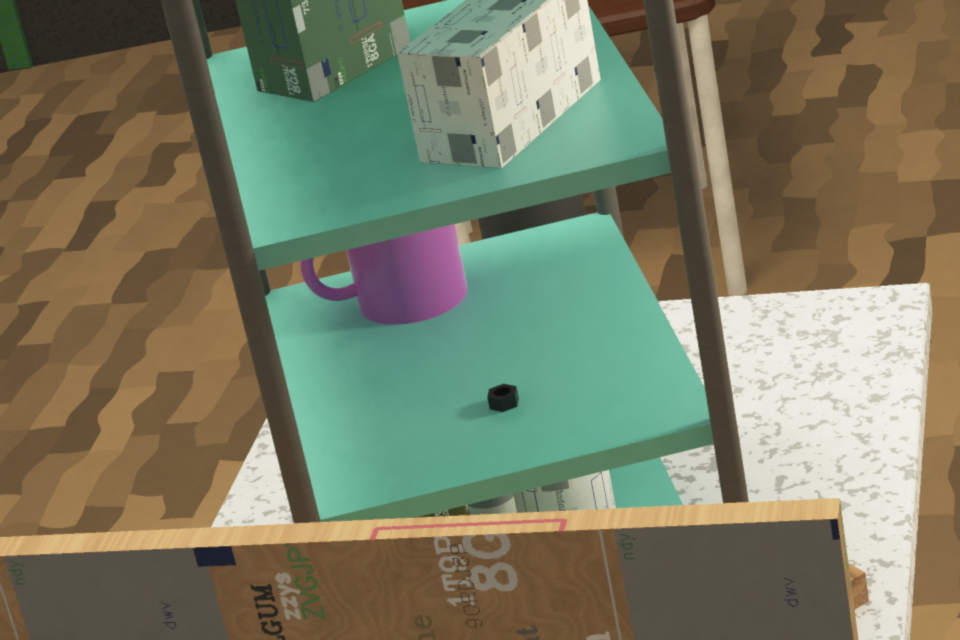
Operator: Of the spot at 288,154 and the spot at 268,499, which sits deeper in the scene? Return JSON.
Robot: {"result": "spot at 268,499"}
Operator: Could you figure out which of the box at 496,77 and the spot at 480,513 is farther away? Return JSON.
Robot: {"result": "spot at 480,513"}
Operator: How far is the nut at 503,397 from where the picture was taken, in m? Return JSON.
Robot: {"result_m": 1.67}
Operator: Between the spot at 922,537 and the spot at 596,493, which is further from where the shot was taken? Return JSON.
Robot: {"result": "spot at 922,537"}
Operator: Give an estimate of the distance between the nut at 503,397 and the box at 496,77. Use m. Return JSON.
Robot: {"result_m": 0.25}
Operator: I'd like the distance from the camera to the spot at 56,327. Use m. Return JSON.
Robot: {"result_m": 3.87}
